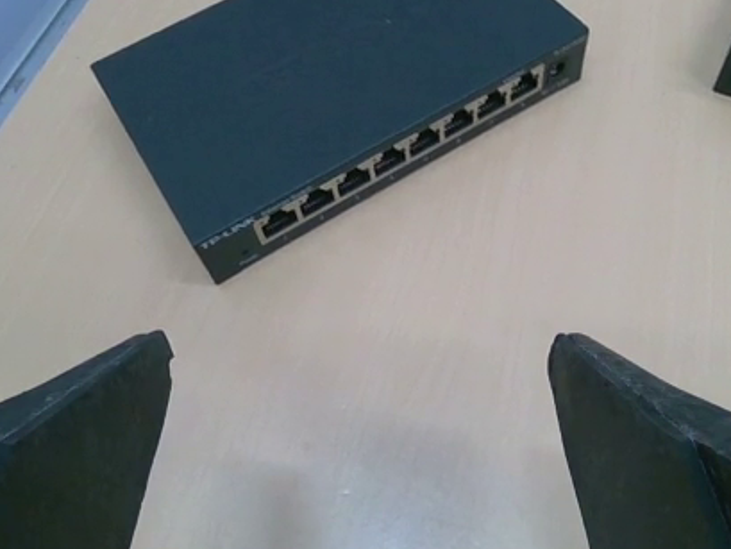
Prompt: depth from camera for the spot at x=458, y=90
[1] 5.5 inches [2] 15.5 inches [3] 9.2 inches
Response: [3]

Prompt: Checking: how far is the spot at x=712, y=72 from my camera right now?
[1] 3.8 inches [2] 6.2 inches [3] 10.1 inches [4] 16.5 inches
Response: [3]

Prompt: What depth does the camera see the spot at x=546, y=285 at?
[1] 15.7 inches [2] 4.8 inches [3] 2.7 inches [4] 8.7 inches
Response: [4]

